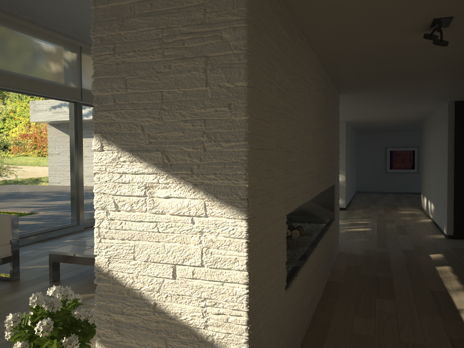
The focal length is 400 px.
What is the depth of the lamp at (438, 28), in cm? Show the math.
Edge pixels: (446, 17), (440, 46)
Physical size ≈ 17.3 cm
Size in the image = √((446 − 440)² + (46 − 17)²) = 30 px
Depth = focal length × physical size ÷ size in the image = 400 × 17.3 ÷ 30 = 230.7 cm
